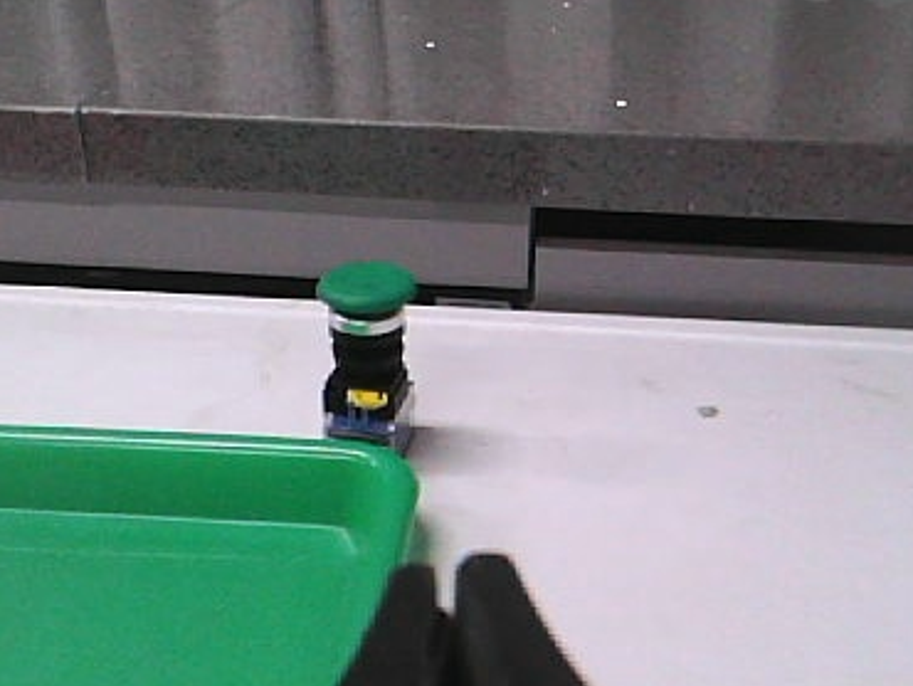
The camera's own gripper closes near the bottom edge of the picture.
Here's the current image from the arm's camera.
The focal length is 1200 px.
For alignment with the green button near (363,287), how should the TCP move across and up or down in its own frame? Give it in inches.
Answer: To center the green button near (363,287) on the tool axis, the gripper moves 1.2 inches to the left and 3.0 inches down.
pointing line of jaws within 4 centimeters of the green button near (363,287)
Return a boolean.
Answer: false
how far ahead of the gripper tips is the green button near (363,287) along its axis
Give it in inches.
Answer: The approach depth from the fingertips to the green button near (363,287) is about 13.1 inches.
